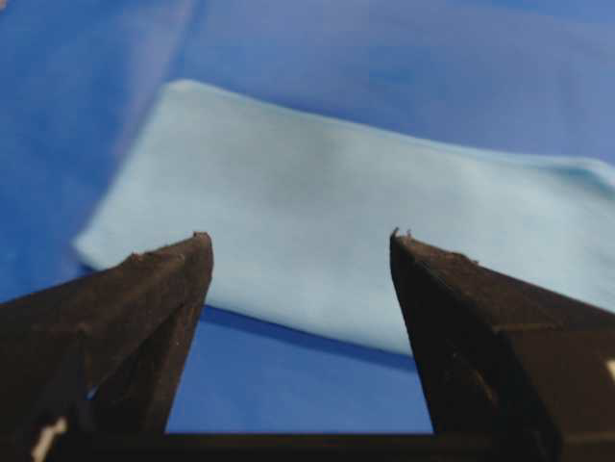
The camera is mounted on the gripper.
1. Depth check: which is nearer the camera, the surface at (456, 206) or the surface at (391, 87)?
the surface at (456, 206)
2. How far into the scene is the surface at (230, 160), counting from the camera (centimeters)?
roughly 36.8 cm
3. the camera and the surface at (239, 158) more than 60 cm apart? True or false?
false
